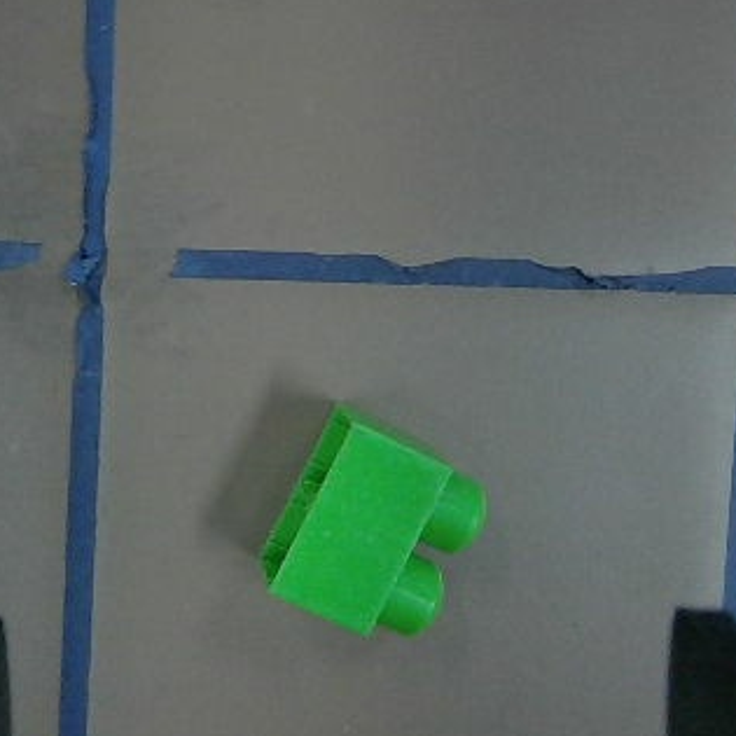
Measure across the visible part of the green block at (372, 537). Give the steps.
Actual size: about 6.2 cm
Edge pixels: (332, 619), (417, 448)
Size in pixels = sqrt((417 - 332)^2 + (619 - 448)^2) = 191 px
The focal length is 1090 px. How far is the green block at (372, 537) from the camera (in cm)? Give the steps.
Distance = focal length * actual size / size in pixels = 1090 * 6.2 / 191 = 35.4 cm
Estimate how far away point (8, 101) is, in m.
0.368
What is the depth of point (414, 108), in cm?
37.8
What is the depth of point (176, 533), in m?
0.381
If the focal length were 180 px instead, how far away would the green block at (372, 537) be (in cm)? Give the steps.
Distance = focal length * actual size / size in pixels = 180 * 6.2 / 191 = 5.8 cm
